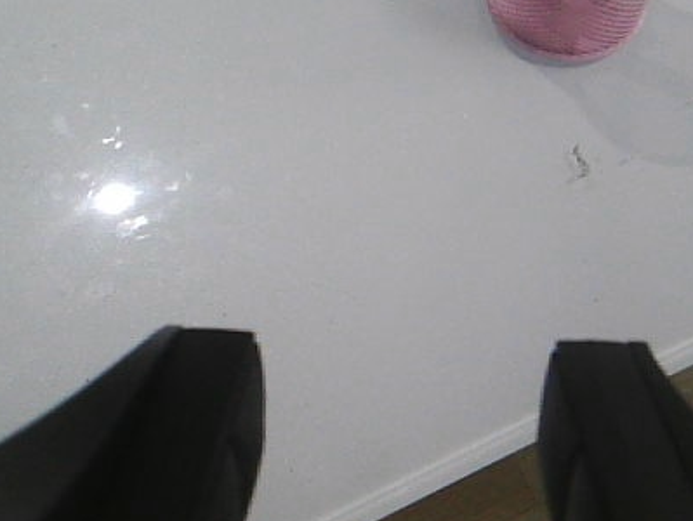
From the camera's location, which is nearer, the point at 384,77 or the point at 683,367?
the point at 683,367

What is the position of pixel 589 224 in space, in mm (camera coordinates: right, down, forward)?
(108, -16, 373)

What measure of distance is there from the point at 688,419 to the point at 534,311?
0.879 feet

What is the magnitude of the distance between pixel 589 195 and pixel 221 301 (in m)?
0.169

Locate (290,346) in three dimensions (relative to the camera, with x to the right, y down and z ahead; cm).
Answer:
(-2.3, 3.5, 35.9)

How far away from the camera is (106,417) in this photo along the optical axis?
3.71 inches

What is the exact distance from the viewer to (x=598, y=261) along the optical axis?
1.201 ft

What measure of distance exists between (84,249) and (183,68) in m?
0.100

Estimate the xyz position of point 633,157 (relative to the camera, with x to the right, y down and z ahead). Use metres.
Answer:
(0.133, -0.048, 0.384)

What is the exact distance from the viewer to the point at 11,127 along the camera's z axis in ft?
1.327

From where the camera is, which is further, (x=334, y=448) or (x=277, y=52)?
(x=277, y=52)

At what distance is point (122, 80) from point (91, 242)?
8.4cm

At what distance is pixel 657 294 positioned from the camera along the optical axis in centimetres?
35.9

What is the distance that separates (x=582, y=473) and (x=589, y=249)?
0.290 metres

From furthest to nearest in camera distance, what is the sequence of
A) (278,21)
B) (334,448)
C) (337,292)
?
(278,21) → (337,292) → (334,448)

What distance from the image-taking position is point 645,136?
0.388 m

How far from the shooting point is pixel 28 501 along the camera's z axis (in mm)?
80

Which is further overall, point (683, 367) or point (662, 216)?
point (662, 216)

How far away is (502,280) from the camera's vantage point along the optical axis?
1.197 feet

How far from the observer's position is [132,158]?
39.5 cm

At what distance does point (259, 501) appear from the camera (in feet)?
1.104

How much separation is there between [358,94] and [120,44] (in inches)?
4.71

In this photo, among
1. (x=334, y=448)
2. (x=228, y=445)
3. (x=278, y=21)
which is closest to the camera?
(x=228, y=445)
